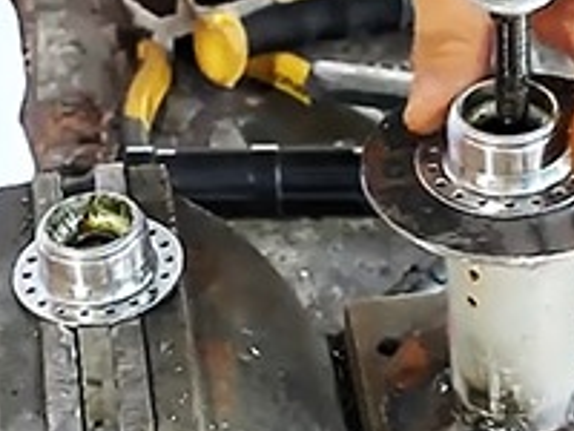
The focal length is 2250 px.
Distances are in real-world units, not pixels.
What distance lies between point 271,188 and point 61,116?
129 mm

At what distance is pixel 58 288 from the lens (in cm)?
68

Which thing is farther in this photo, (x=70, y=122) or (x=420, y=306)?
(x=70, y=122)

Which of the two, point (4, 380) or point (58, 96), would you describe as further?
point (58, 96)

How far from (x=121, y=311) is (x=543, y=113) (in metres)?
0.14

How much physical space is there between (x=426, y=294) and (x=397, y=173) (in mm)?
97

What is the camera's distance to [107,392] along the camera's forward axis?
25.5 inches

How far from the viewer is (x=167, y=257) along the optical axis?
27.1 inches

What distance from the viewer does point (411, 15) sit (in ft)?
3.21

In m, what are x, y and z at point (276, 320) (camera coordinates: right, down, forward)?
(0.00, 0.03, 0.69)

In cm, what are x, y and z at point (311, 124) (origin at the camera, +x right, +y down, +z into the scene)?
(1, -4, 97)

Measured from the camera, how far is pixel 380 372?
71 cm

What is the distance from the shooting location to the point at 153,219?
71 centimetres

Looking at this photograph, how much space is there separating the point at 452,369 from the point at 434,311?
0.14 ft

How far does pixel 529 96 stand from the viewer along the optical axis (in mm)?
654

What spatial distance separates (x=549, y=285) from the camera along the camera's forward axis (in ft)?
2.12

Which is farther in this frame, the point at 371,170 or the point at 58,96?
the point at 58,96

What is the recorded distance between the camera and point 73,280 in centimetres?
67

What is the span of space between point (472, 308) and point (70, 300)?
12 cm

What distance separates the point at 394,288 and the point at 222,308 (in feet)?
0.65

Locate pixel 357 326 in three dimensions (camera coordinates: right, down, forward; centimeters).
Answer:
(2, 4, 73)
